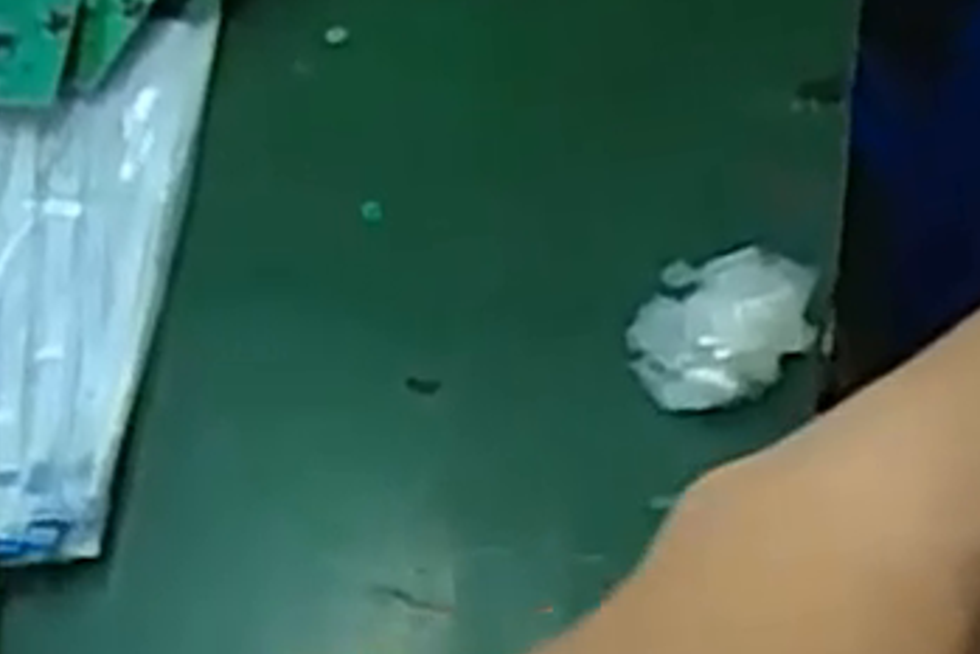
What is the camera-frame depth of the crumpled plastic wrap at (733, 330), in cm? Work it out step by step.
Edge pixels: (625, 332), (817, 332)
Physical span across the line of sight ~ 4.6 cm
Apparent span = 817 - 625 = 192 px
Focal length ~ 1960 px
Distance from the camera = focal length * physical span / apparent span = 1960 * 4.6 / 192 = 47.0 cm
